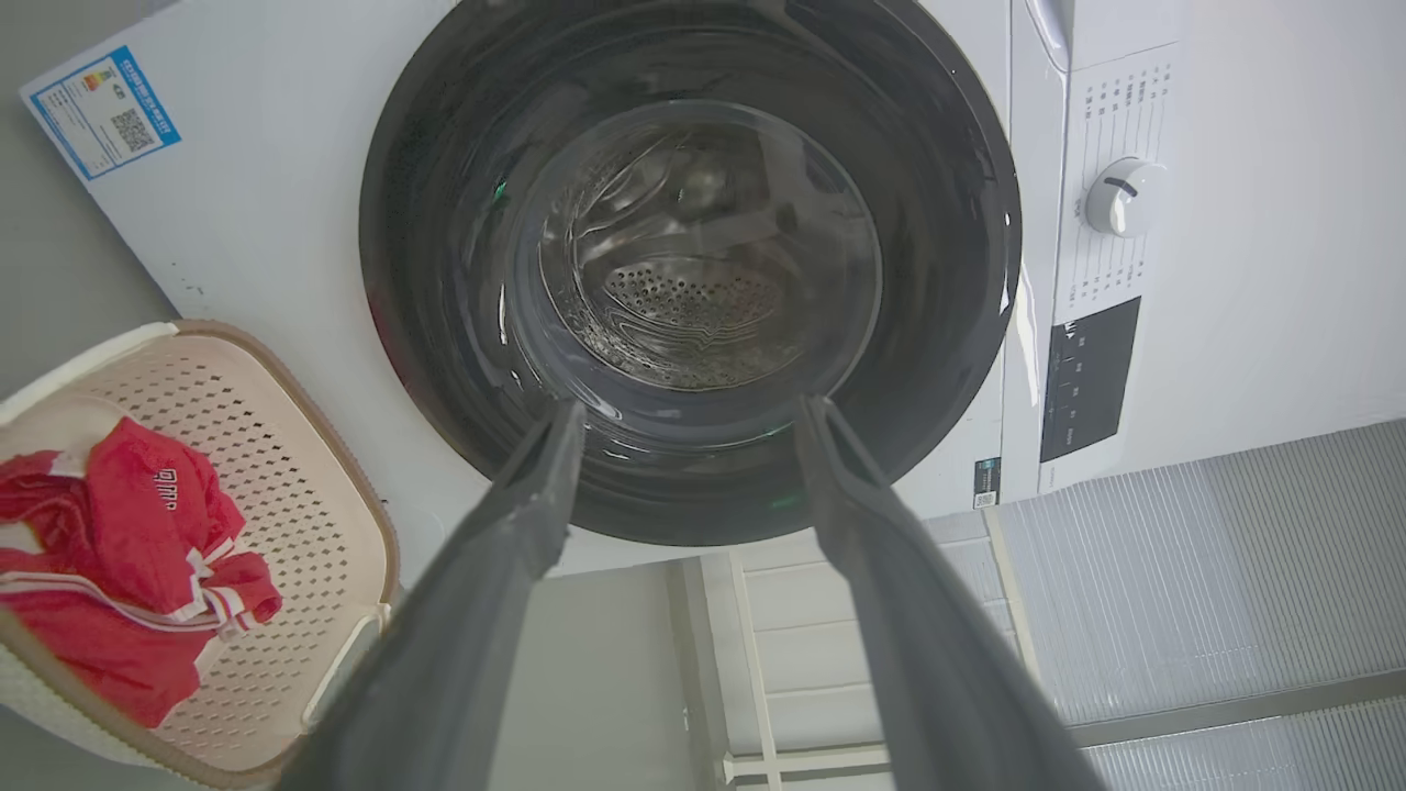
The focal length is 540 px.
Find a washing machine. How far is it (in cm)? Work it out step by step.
Pixel: (681, 212)
Edge pixels: (165, 291), (1146, 291)
Span in the image = 1146 - 165 = 981 px
Actual span ≈ 87.9 cm
Distance = focal length * actual span / span in the image = 540 * 87.9 / 981 = 48.4 cm
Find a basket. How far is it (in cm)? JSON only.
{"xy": [192, 377], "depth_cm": 42.5}
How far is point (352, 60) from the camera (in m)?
0.366
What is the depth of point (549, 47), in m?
0.337
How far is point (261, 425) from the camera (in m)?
0.463
